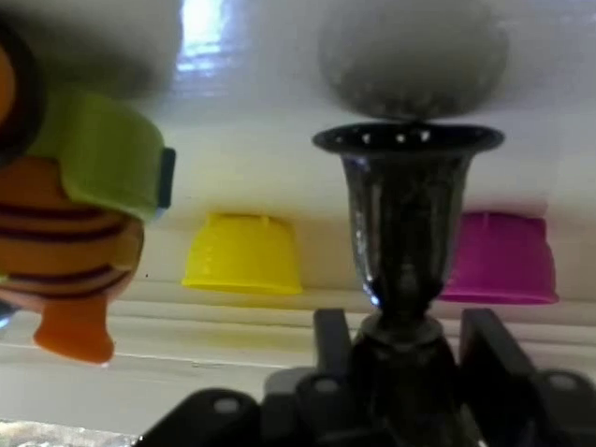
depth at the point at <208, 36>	12.9 centimeters
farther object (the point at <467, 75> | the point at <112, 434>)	The point at <112, 434>
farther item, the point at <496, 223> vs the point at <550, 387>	The point at <496, 223>
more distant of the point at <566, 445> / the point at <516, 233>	The point at <516, 233>
